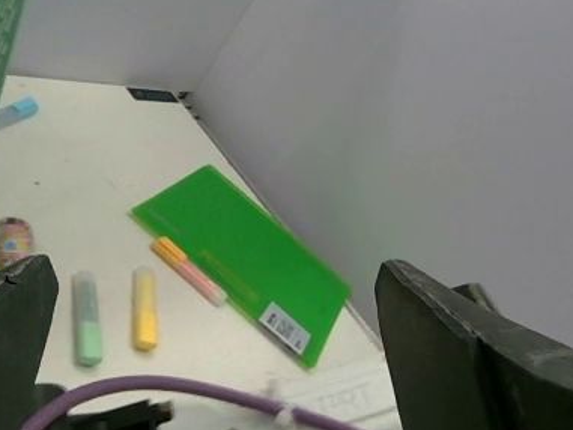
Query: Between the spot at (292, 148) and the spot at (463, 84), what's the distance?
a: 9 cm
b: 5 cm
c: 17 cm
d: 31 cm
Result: d
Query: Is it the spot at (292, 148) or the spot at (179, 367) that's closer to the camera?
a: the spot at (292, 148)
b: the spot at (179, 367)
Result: b
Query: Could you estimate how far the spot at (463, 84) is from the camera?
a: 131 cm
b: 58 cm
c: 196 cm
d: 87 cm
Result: d
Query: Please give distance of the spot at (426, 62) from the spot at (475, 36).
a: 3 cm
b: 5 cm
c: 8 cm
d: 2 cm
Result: c
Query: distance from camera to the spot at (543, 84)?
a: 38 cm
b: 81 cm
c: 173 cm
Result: b
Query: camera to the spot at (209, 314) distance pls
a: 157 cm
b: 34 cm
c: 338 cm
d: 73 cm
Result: d
